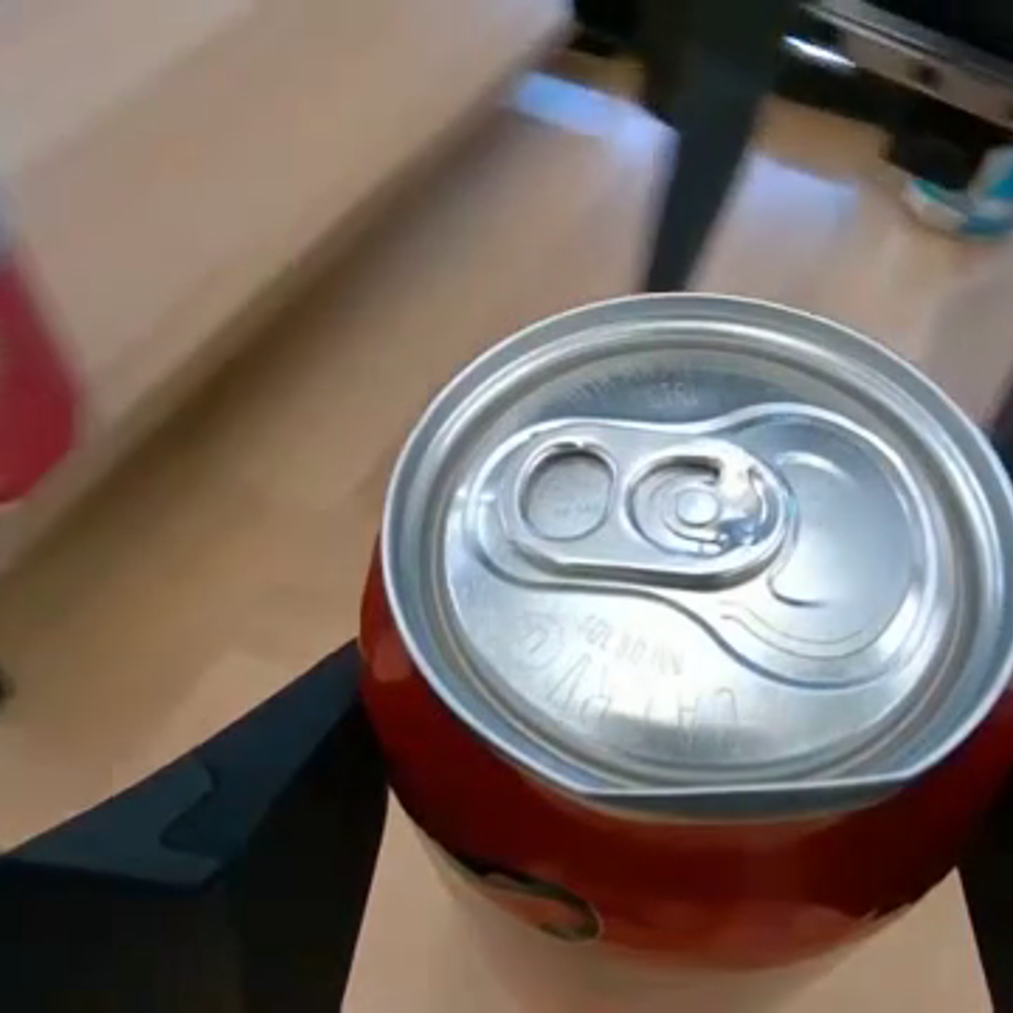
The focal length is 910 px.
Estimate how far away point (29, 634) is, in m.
0.24
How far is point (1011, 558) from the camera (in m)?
0.07
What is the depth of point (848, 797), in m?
0.07
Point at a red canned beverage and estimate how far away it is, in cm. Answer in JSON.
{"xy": [696, 609], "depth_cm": 7.3}
